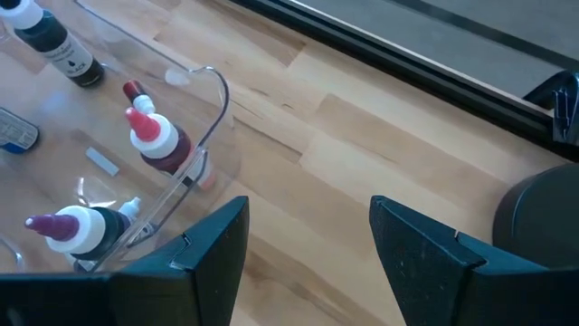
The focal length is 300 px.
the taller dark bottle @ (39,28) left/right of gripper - Left.
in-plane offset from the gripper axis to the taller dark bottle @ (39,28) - 23 cm left, 8 cm up.
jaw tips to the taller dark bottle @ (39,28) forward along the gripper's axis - 18 cm.
